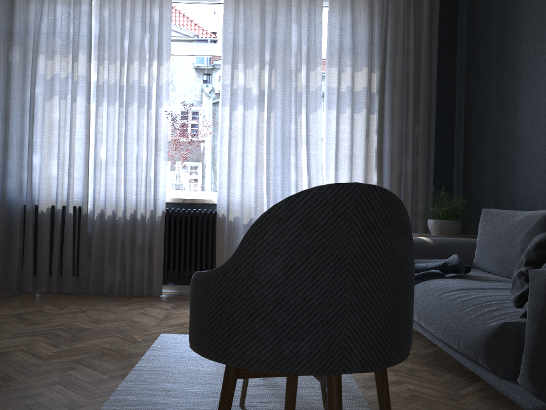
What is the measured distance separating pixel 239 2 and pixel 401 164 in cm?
193

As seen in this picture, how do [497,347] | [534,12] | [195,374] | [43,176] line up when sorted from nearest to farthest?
[497,347] < [195,374] < [534,12] < [43,176]

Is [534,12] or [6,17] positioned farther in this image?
[6,17]

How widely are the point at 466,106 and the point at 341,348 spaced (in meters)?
3.91

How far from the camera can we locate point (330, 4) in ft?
15.8

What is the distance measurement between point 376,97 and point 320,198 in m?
3.72

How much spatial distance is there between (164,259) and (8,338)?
191 centimetres

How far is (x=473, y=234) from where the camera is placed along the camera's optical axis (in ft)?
14.9

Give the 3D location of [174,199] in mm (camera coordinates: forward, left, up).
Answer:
(4883, 851, 50)

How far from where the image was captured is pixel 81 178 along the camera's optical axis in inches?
188

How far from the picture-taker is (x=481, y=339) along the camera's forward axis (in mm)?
1897

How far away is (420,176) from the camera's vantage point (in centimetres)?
477

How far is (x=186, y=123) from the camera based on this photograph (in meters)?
4.76

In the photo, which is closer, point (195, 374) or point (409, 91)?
point (195, 374)

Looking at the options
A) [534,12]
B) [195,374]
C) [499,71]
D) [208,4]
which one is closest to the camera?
[195,374]

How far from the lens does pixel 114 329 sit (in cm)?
339

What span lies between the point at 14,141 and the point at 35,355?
2599 mm

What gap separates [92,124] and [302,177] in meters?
1.83

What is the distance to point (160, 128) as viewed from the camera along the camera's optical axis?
15.5ft

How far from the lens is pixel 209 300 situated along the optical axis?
1.44 metres

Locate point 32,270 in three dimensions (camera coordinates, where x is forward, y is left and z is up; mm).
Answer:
(4740, 2034, -556)

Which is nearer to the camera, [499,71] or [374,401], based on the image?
[374,401]

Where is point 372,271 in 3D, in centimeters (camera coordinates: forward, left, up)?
(136, -24, -16)
